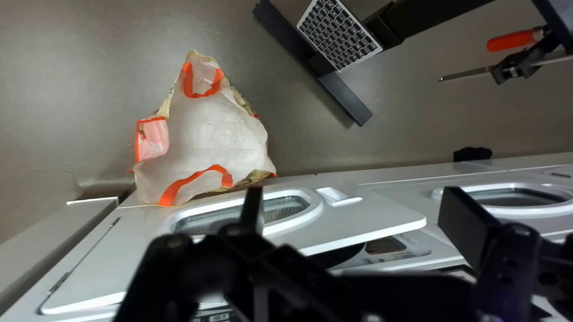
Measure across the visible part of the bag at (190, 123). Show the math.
True size ≈ 32.8 cm
Edge pixels: (177, 78), (210, 191)
Apparent size = √((210 − 177)² + (191 − 78)²) = 118 px
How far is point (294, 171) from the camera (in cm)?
138.1
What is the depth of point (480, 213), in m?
0.13
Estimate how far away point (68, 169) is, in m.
1.18
